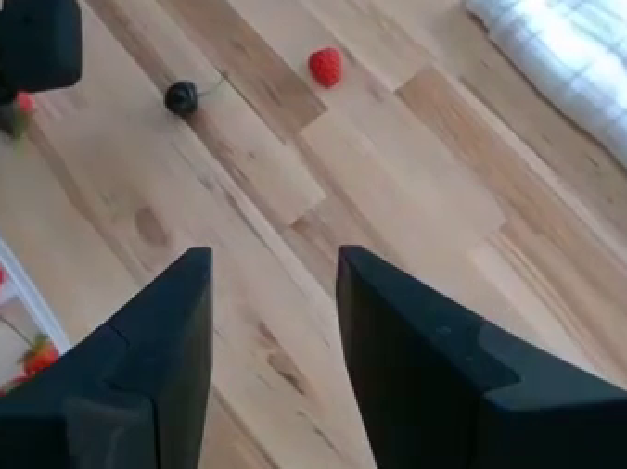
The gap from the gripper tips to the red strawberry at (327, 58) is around 34.8 cm.
